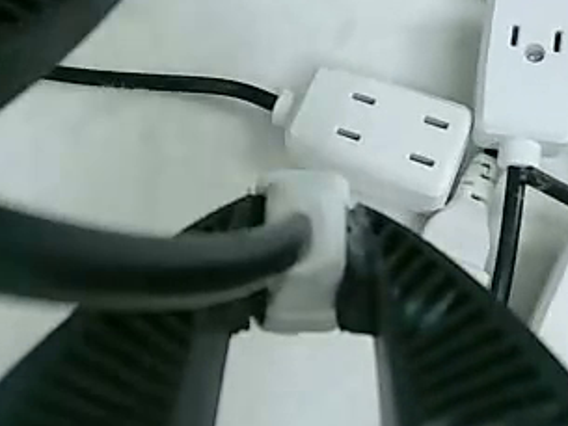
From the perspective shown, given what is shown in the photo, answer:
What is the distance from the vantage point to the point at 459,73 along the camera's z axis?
259 mm

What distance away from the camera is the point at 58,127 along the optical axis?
270mm

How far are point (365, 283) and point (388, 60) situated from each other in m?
0.155

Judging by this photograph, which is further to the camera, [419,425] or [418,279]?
[418,279]

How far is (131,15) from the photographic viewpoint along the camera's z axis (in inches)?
11.06

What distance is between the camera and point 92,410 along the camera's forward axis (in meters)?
0.093

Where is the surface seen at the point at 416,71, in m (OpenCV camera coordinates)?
(0.042, -0.045, 0.261)

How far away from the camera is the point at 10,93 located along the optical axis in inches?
4.46

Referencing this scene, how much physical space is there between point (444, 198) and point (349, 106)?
3.7 cm

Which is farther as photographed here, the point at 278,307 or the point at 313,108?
the point at 313,108

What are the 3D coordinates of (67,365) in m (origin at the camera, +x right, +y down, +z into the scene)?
(-0.024, 0.017, 0.100)

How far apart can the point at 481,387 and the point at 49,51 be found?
0.071m

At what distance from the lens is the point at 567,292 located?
0.213 meters

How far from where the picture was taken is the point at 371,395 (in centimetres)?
23.0

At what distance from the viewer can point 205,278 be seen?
0.097 metres

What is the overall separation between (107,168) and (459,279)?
17.0 cm

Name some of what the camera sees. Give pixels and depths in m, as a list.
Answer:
- white plug (304,279): 0.123 m

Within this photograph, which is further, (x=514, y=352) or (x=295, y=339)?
(x=295, y=339)
